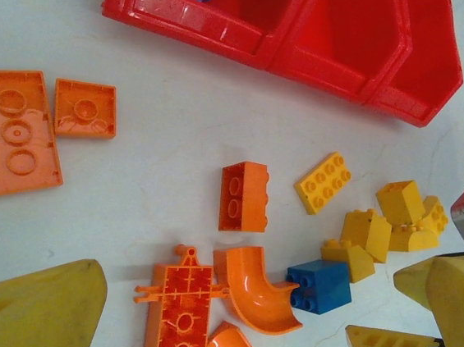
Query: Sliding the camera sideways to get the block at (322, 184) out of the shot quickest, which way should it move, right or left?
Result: left
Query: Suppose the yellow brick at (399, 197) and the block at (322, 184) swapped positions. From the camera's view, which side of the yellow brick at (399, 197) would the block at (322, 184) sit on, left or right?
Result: right
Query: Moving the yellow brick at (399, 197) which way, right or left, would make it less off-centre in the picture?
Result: left
